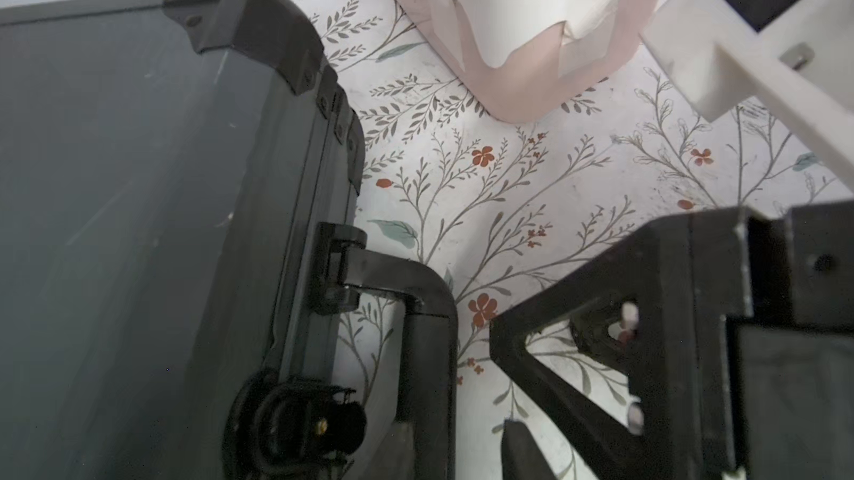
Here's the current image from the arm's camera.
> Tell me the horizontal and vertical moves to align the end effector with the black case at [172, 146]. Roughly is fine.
9 centimetres to the left / 6 centimetres up
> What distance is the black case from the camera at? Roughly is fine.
11 centimetres
